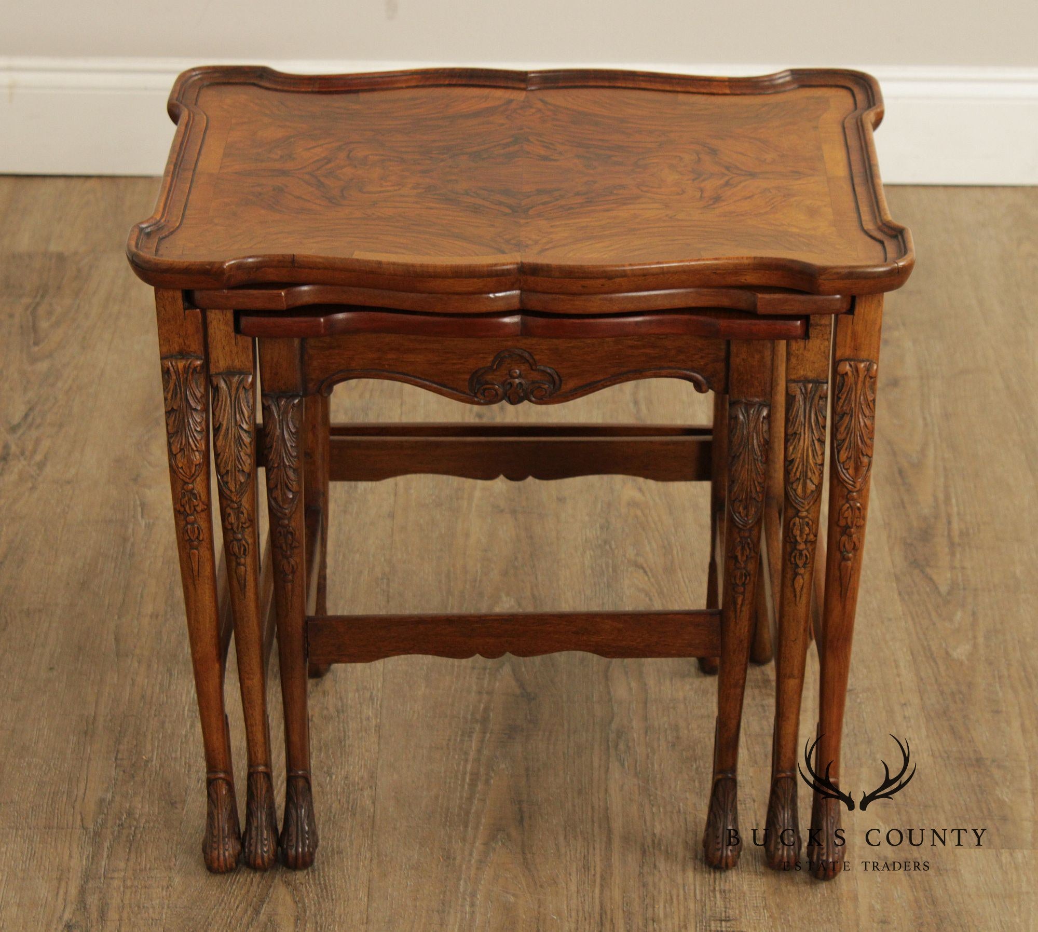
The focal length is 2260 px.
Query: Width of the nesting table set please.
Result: ~0.53 m
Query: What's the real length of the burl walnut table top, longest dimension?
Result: ~0.54 m
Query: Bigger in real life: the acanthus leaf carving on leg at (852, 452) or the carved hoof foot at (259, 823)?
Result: the acanthus leaf carving on leg
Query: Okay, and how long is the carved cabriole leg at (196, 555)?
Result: ~0.43 m
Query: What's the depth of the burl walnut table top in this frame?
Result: ~1.70 m
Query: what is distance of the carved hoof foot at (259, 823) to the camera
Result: ~1.83 m
